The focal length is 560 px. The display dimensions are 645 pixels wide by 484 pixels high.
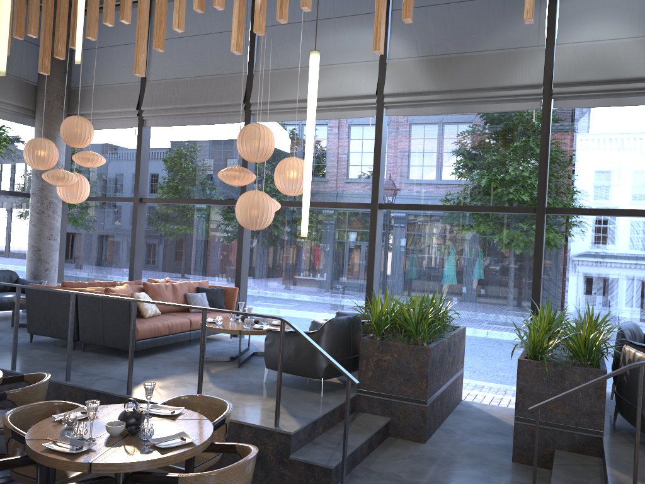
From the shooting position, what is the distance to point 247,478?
3.14 meters

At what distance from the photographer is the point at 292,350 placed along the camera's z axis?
5407mm

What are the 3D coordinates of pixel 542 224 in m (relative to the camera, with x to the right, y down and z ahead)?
(2.57, -0.20, 6.54)

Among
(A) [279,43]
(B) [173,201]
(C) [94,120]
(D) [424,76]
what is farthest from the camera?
(C) [94,120]

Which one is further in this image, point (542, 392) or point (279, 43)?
point (279, 43)

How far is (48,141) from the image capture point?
8.19m

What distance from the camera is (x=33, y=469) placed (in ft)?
11.8

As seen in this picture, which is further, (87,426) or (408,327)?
(408,327)

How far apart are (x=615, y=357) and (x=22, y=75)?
31.9 feet

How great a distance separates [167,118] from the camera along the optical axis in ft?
29.3

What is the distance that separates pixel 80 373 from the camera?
5.62 meters

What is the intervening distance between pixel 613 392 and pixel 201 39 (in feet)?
24.2

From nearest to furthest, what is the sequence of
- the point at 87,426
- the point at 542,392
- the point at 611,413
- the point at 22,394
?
the point at 87,426
the point at 22,394
the point at 542,392
the point at 611,413

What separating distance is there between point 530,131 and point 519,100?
40cm

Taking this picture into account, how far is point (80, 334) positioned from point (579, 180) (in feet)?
67.2

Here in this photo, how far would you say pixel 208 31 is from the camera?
8.67m

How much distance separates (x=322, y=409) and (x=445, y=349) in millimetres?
1645

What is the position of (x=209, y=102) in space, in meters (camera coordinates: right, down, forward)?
(-1.73, -2.13, 8.53)

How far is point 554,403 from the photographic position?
475 centimetres

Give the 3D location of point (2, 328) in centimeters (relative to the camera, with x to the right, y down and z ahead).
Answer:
(-449, 122, 784)

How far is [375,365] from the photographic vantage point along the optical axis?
5432 mm

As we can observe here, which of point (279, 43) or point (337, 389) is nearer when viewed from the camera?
point (337, 389)

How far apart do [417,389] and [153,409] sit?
249 centimetres
